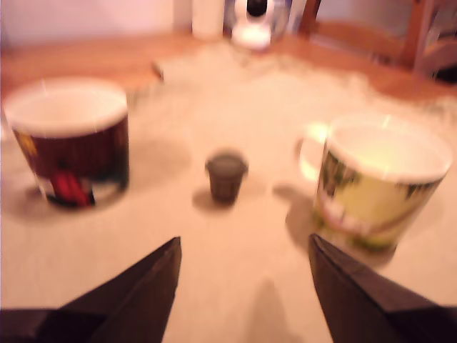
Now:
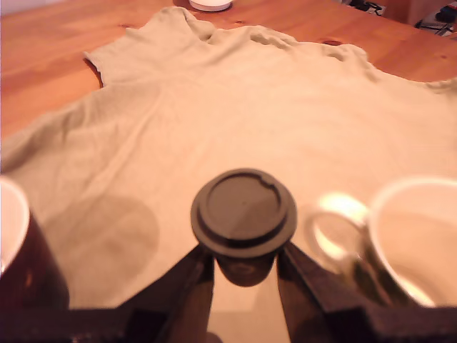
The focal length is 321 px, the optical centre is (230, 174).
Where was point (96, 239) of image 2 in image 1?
[150, 157]
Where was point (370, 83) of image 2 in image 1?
[366, 101]
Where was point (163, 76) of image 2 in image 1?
[207, 81]
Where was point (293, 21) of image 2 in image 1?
[313, 61]
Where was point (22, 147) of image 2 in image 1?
hidden
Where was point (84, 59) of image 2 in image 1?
[152, 65]
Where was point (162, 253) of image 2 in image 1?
[193, 169]
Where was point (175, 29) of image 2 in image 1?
[220, 56]
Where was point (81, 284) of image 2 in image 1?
[138, 176]
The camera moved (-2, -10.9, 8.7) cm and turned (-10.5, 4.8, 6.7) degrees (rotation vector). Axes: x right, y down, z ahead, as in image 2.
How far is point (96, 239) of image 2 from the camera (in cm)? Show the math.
Match in image 1: (150, 157)
Lens distortion: small
With the camera's turn undone = (150, 157) rotated by (10.5, -4.8, -6.7) degrees = (113, 107)
Parallax in y = 107 - 239 = -132 px
Pixels from centre = 107 - 174 = -67 px
Depth = (focal length * move down - pixels from centre * move ahead) / parallax = (321 * (-10.9) - (-67) * 8.7) / (-132) = (-3498.9 - (-582.9)) / (-132) = -2916 / (-132) = 22.1 cm
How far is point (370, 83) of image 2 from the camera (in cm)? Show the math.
Match in image 1: (366, 101)
Lens distortion: small
With the camera's turn undone = (366, 101) rotated by (10.5, -4.8, -6.7) degrees = (330, 24)
Parallax in y = 24 - 83 = -59 px
Pixels from centre = 24 - 174 = -150 px
Depth = (focal length * move down - pixels from centre * move ahead) / parallax = (321 * (-10.9) - (-150) * 8.7) / (-59) = (-3498.9 - (-1305)) / (-59) = -2193.9 / (-59) = 37.2 cm
